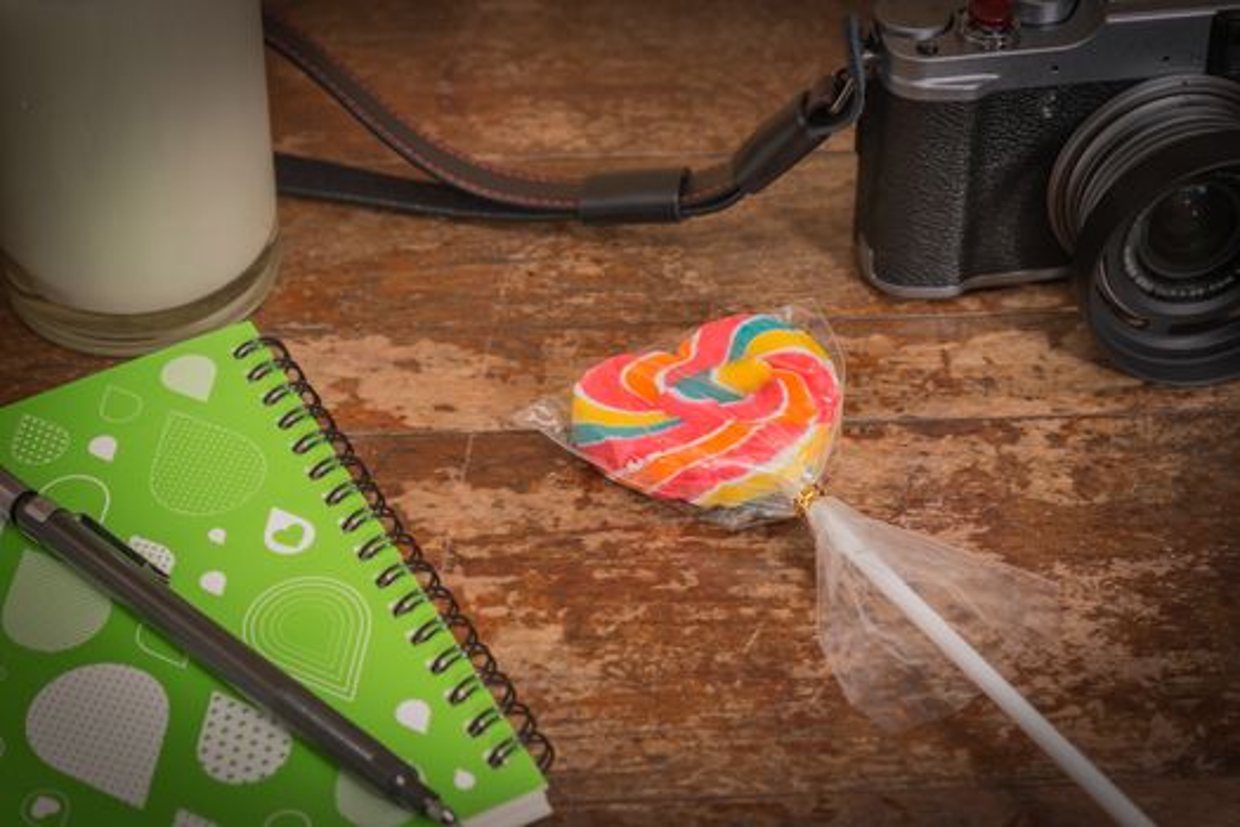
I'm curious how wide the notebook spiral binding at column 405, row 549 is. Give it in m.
0.010

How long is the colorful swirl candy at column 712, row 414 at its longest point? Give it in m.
0.056

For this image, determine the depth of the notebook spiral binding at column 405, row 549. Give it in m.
0.591

